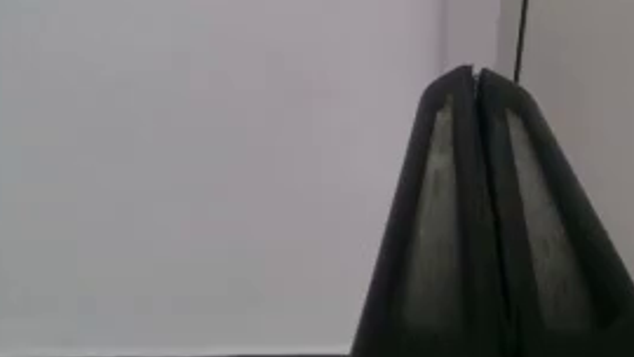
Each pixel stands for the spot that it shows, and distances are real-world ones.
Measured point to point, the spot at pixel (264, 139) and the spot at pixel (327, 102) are 7 cm apart.
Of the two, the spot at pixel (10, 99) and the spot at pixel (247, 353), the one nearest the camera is the spot at pixel (10, 99).
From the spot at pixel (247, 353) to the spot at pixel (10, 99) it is 37 cm.
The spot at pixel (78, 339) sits 85 cm from the camera.
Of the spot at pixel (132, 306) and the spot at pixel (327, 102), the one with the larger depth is the spot at pixel (132, 306).
